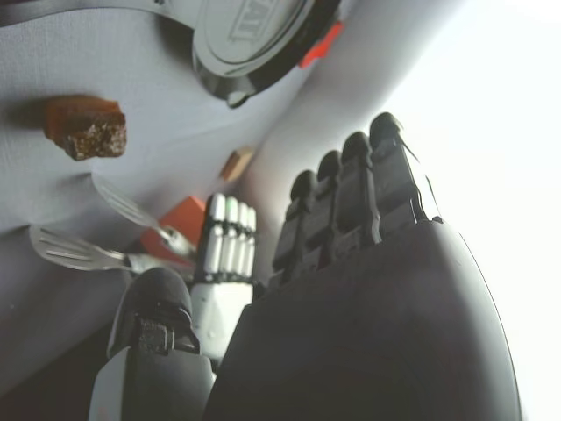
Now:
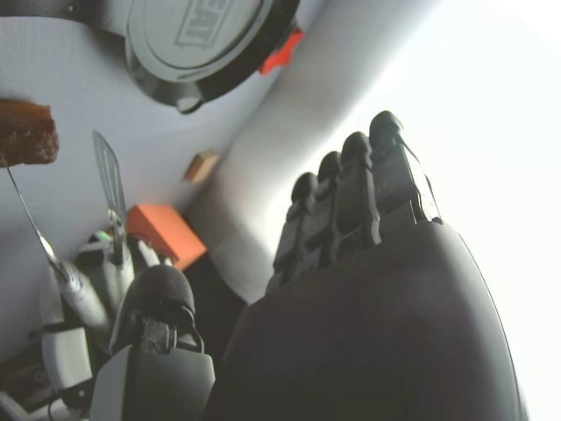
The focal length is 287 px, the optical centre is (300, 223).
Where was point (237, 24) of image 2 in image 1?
[284, 17]
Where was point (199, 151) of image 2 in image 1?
[236, 148]
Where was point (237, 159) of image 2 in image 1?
[269, 155]
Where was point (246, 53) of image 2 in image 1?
[290, 47]
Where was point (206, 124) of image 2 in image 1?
[245, 120]
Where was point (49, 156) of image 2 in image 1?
[119, 149]
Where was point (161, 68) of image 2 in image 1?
[215, 63]
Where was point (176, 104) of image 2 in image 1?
[227, 98]
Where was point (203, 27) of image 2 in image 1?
[255, 21]
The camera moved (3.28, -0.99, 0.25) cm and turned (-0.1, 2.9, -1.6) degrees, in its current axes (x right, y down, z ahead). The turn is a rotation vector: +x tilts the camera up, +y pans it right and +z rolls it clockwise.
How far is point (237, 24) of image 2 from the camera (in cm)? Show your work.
Same point in image 1: (284, 17)
Lens distortion: small
Without the rotation = (284, 17) rotated by (0.1, -2.9, 1.6) degrees = (275, 15)
Shift in x = 275 - 237 = 38 px
Pixels from centre = 275 - 300 = -25 px
Depth = (focal length × move right - pixels from centre × move ahead) / shift = (287 × 3.28 - (-25) × 0.25) / 38 = (941.36 - (-6.25)) / 38 = 947.61 / 38 = 24.9 cm
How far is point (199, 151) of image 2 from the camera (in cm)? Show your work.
Same point in image 1: (236, 148)
Lens distortion: small
Without the rotation = (236, 148) rotated by (0.1, -2.9, 1.6) degrees = (223, 145)
Shift in x = 223 - 199 = 24 px
Pixels from centre = 223 - 300 = -77 px
Depth = (focal length × move right - pixels from centre × move ahead) / shift = (287 × 3.28 - (-77) × 0.25) / 24 = (941.36 - (-19.25)) / 24 = 960.61 / 24 = 40.0 cm
